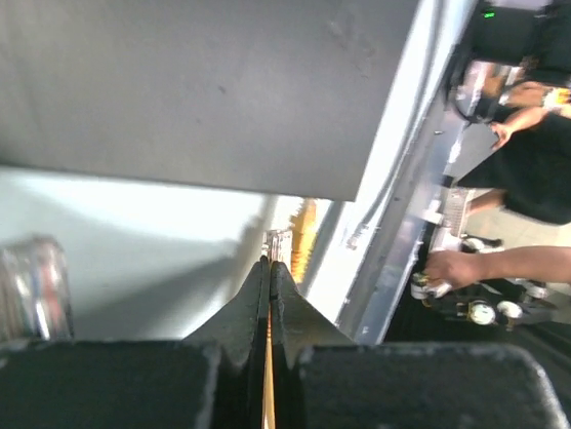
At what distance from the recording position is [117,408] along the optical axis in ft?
0.101

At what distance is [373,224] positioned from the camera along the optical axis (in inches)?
14.94

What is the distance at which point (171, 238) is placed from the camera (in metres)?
0.114

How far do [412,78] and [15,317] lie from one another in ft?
1.067

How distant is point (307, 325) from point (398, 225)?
0.427m

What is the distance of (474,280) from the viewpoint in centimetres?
94.5

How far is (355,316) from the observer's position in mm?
430

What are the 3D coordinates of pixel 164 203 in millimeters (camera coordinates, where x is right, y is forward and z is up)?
(-32, 107, 3)

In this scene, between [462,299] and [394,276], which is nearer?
[394,276]

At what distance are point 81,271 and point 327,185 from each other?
9.3 cm

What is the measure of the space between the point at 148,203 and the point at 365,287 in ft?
1.190

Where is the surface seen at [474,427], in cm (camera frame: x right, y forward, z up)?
(1.4, 3.0, -1.6)

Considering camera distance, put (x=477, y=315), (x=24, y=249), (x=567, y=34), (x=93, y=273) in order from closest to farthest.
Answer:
(x=24, y=249), (x=93, y=273), (x=567, y=34), (x=477, y=315)

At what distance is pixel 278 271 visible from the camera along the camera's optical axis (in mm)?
131

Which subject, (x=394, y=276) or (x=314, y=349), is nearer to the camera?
(x=314, y=349)

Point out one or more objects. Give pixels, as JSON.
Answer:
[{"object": "clear plug", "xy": [276, 244]}]

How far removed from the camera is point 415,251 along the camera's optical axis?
890mm

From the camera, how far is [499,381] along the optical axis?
0.108 feet
